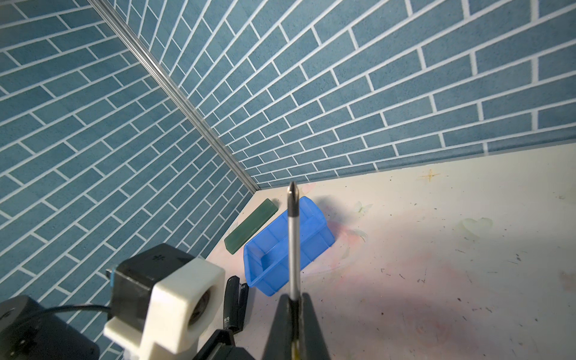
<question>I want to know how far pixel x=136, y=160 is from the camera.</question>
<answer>643 millimeters.</answer>
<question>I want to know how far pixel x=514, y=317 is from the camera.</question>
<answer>217 millimeters.</answer>
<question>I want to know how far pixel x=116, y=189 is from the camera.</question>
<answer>607 millimeters.</answer>
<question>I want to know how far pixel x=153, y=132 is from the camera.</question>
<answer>681 millimeters.</answer>
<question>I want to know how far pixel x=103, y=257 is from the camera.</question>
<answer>575 millimeters.</answer>
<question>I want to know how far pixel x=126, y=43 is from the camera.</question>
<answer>649 millimeters.</answer>
